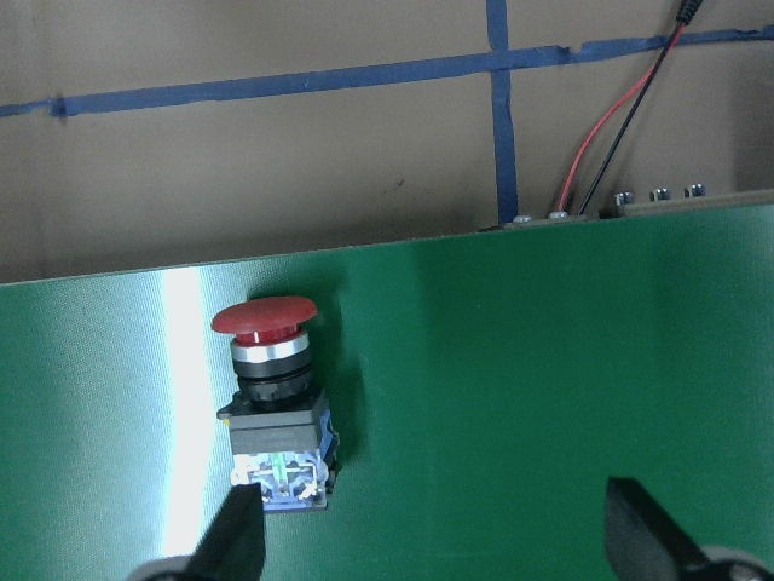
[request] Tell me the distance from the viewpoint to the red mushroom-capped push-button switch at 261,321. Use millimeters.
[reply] 211
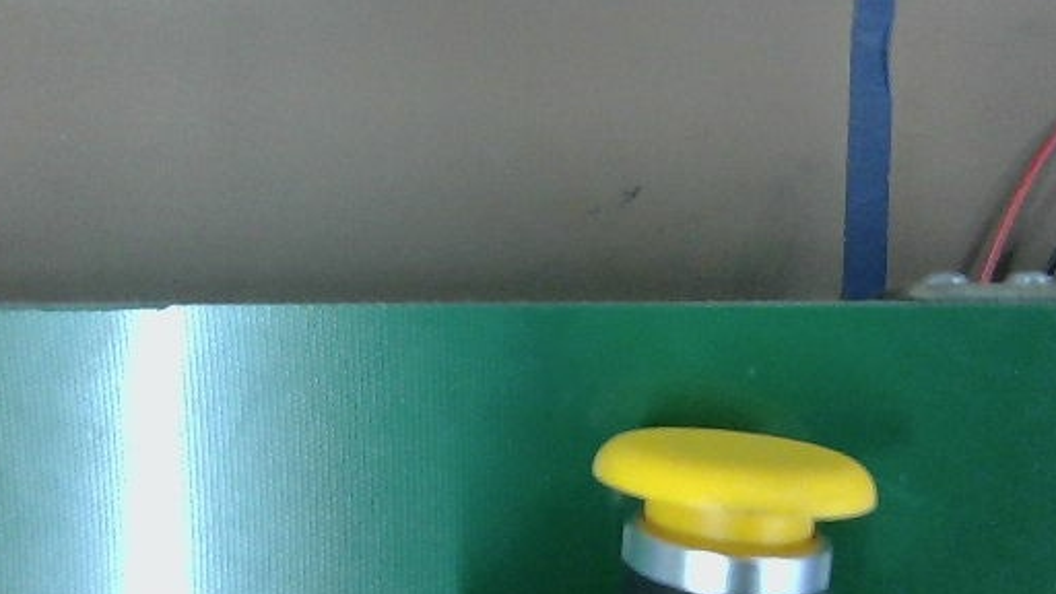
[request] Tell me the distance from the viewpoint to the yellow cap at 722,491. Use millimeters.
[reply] 136
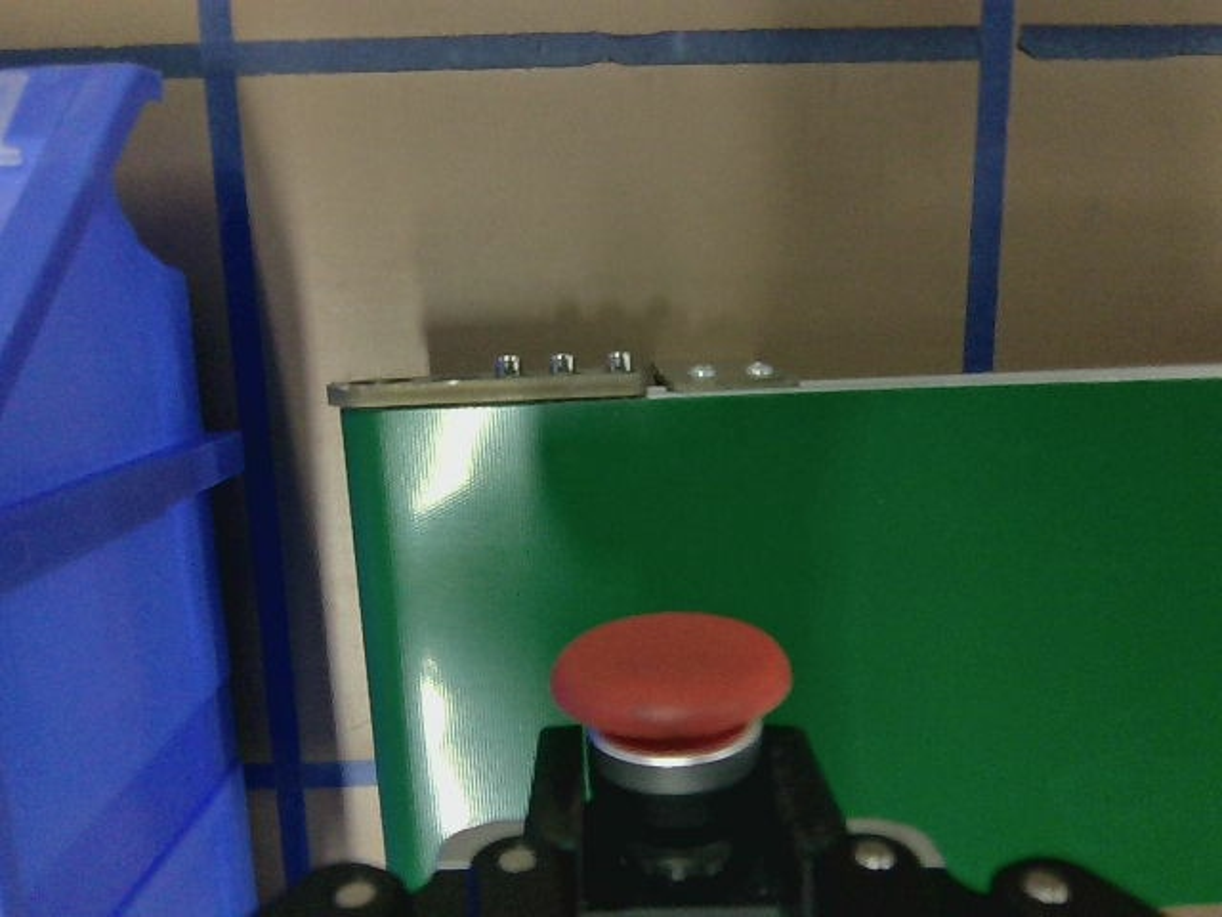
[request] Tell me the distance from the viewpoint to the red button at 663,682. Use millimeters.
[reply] 142
